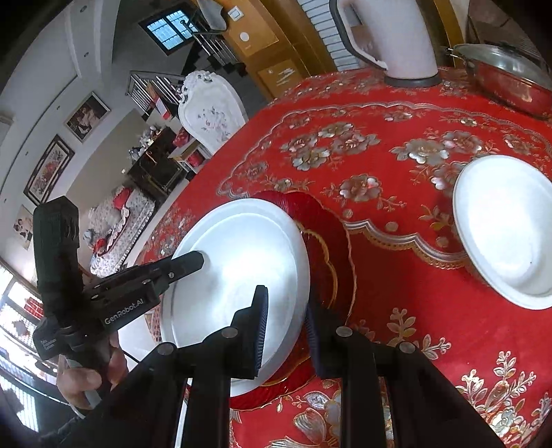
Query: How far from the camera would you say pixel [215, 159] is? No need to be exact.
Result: 0.51 metres
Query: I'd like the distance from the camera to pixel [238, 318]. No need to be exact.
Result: 0.09 metres
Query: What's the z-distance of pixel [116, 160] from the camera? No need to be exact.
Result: 2.77 metres
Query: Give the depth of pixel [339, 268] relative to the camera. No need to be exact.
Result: 0.14 metres
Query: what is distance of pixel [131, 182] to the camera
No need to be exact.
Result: 2.89 metres
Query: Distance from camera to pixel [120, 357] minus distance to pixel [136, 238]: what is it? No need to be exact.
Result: -2.66 metres
